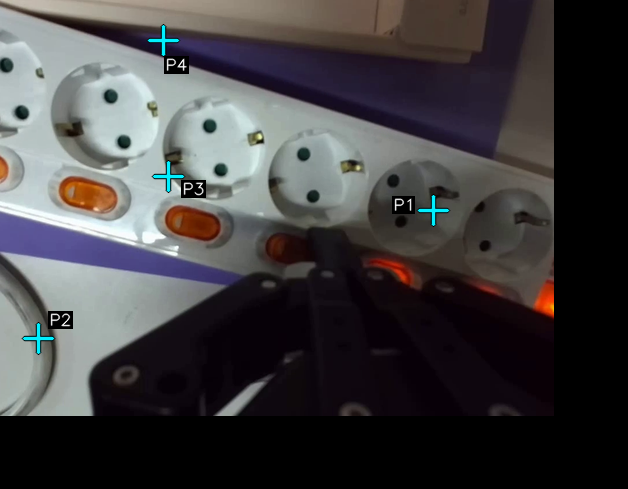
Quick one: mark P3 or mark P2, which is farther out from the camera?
mark P2
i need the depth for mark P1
19.3 centimeters
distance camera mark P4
18.7 centimeters
